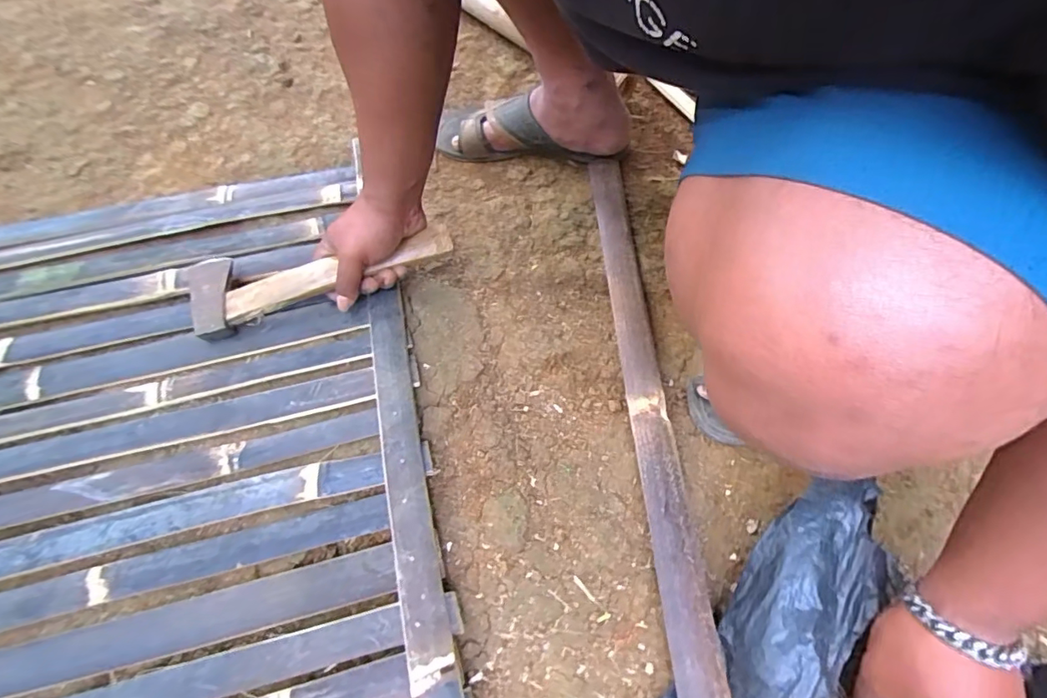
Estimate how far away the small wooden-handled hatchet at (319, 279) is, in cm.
53.1
